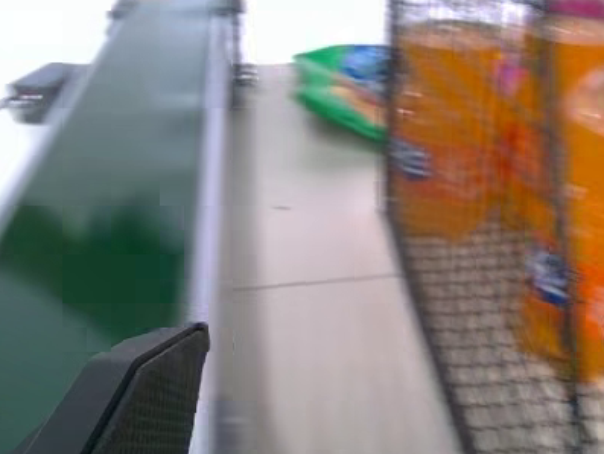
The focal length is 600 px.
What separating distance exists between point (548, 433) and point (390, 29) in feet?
0.70

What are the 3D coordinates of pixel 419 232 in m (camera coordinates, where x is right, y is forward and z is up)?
(0.070, 0.357, -0.003)

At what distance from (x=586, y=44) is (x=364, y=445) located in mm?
193

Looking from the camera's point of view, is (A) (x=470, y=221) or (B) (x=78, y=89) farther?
(B) (x=78, y=89)

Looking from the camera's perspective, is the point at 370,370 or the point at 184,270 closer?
the point at 184,270

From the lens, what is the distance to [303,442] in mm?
245

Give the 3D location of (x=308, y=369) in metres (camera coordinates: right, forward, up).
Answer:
(0.003, 0.278, -0.067)

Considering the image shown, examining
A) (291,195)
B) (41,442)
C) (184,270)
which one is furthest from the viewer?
(291,195)

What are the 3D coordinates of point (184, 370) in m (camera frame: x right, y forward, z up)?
(-0.018, 0.091, -0.022)

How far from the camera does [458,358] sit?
280 millimetres

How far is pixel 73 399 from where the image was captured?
7.2 centimetres

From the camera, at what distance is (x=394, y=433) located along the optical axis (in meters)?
0.24

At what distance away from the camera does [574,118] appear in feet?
0.70

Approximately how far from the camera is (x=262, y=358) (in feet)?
0.94

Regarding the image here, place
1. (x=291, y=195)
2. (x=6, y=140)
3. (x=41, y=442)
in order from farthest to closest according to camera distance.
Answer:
(x=6, y=140)
(x=291, y=195)
(x=41, y=442)

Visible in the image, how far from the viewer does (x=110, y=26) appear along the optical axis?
560 millimetres

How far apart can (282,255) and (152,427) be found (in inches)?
10.79

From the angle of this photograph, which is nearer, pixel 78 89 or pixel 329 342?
pixel 329 342

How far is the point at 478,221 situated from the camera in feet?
1.15

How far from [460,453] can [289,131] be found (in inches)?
12.30

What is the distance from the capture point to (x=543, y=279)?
243mm

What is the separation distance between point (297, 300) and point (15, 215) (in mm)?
137

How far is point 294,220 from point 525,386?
0.576 feet
